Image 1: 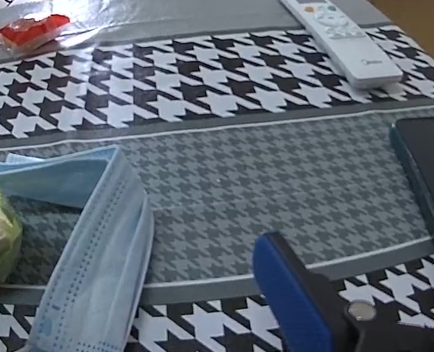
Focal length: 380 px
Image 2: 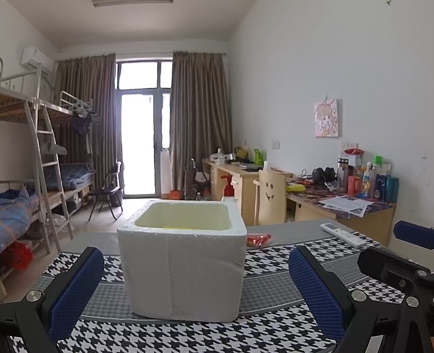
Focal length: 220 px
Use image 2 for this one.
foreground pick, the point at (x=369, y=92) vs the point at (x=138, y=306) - The point at (x=138, y=306).
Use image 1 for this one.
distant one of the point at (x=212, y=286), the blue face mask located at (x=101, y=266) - The point at (x=212, y=286).
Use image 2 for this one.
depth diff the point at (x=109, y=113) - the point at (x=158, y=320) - 325.1 centimetres.
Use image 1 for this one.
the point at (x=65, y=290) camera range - 13.1 centimetres.
